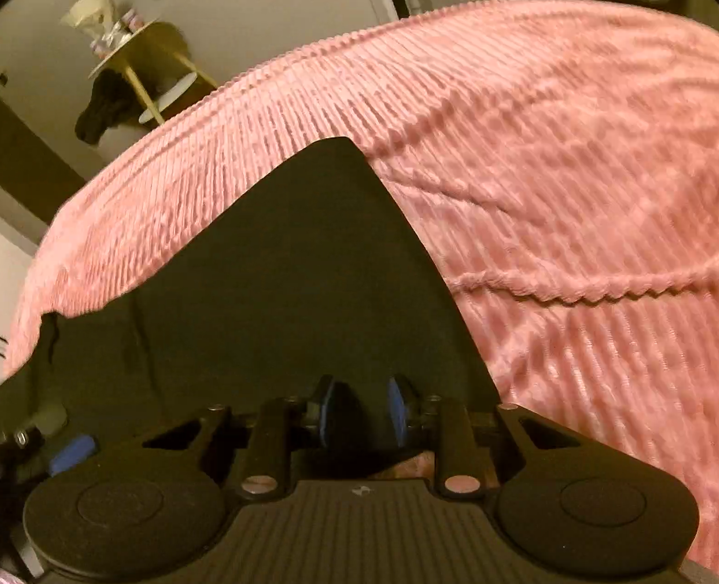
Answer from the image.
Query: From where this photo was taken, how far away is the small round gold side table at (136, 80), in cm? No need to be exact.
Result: It's about 110 cm away.
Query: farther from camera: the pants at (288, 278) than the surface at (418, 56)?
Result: no
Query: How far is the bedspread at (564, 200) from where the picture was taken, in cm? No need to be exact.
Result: 18 cm from the camera.
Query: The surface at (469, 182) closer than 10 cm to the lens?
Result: no
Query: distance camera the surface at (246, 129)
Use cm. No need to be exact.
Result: Close to 32 cm.
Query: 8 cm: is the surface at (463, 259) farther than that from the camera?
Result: yes
